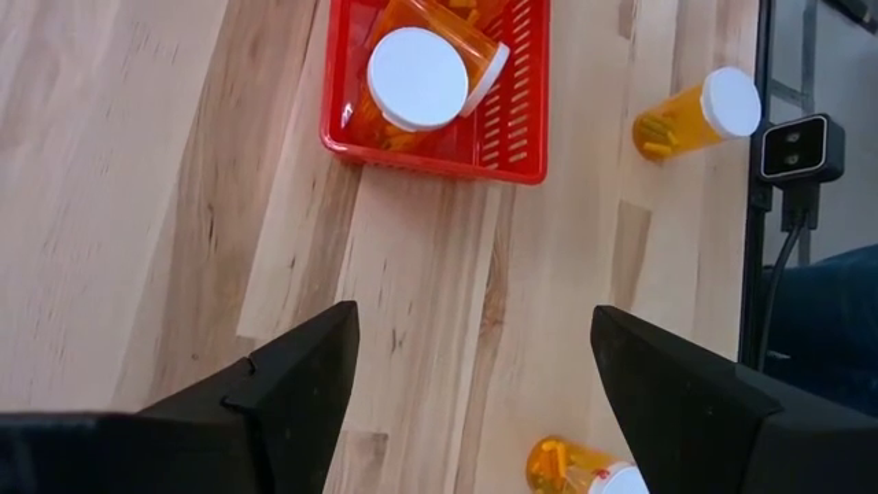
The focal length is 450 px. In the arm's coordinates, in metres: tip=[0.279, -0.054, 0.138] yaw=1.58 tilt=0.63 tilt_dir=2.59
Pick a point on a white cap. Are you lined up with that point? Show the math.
White cap: at (416, 73)
Spot straight below the gripper: (365, 329)
Gap right in the image ≈ 0.004 m
Gap up in the image ≈ 0.110 m
Image right, in the arm's axes = (cos(yaw), sin(yaw)) = (cos(1.58), sin(1.58)) = (-0.009, 1.000)
Image up, in the arm's axes = (-sin(yaw), cos(yaw)) = (-1.000, -0.009)
Move = gap right · image right + gap up · image up = 0.004 · (-0.009, 1.000) + 0.110 · (-1.000, -0.009) = (-0.110, 0.003) m
Target = tip + move = (0.279, -0.054) + (-0.110, 0.003) = (0.169, -0.051) m
Distance to move = √((-0.110)² + 0.003²) = 0.110 m
Lined up (within 0.02 m)? 0.110 ≥ 0.02, so no
